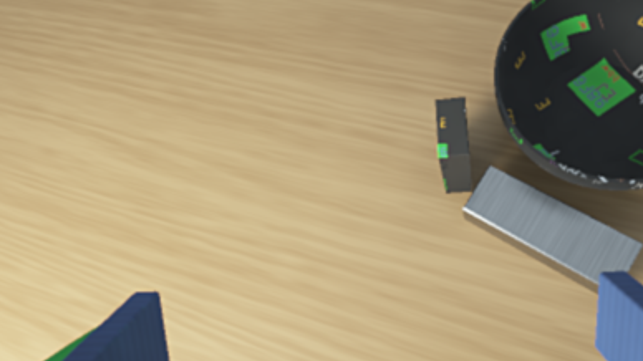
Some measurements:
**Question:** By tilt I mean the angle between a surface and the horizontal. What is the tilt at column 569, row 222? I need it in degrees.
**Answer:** 0°

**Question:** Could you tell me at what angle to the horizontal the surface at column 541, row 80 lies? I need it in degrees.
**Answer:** 38°

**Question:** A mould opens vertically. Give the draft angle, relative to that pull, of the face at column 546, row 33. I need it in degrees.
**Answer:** 31°

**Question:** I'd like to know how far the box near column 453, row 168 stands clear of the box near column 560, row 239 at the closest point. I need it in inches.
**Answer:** 0.2 inches

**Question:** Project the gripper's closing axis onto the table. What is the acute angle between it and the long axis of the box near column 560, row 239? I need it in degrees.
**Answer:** 36°

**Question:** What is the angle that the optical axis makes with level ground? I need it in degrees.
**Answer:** 64°

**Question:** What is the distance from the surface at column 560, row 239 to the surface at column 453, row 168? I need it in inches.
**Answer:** 3.2 inches

